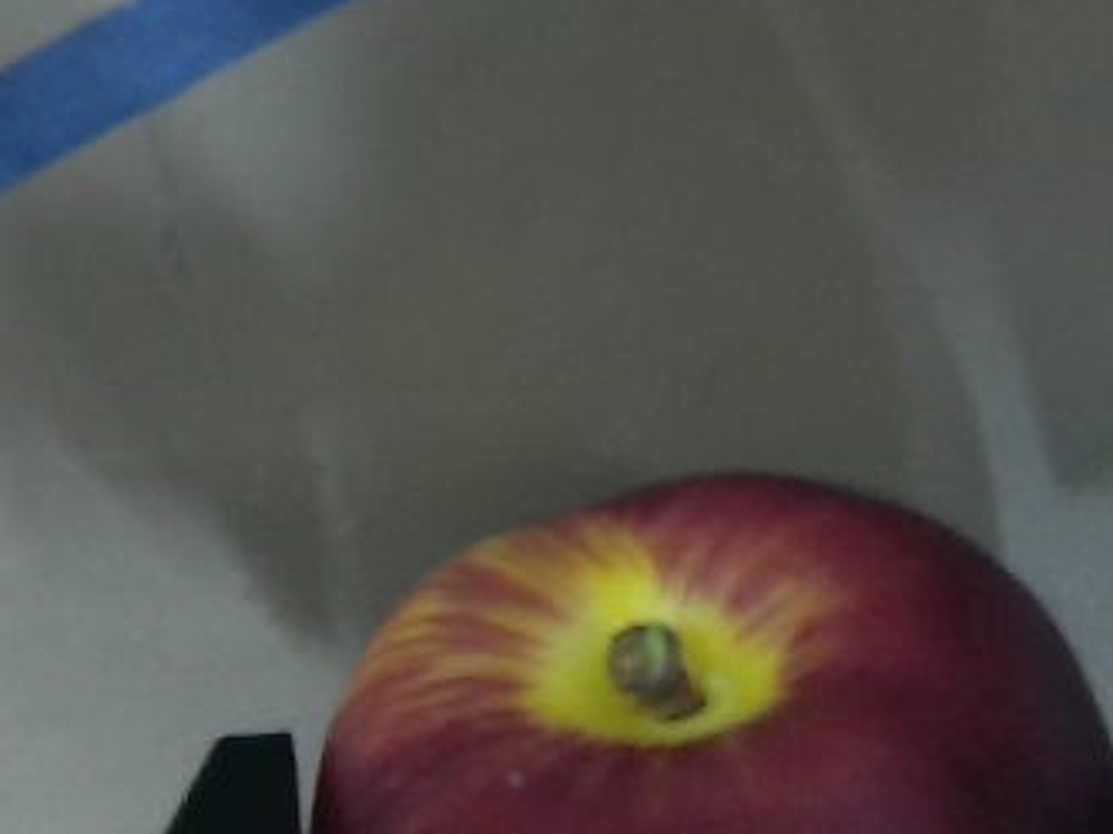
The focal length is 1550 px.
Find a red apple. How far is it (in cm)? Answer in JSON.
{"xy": [712, 735], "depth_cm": 12.7}
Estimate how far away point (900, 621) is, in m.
0.135
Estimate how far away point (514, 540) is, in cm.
15.2
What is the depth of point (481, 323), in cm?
16.2
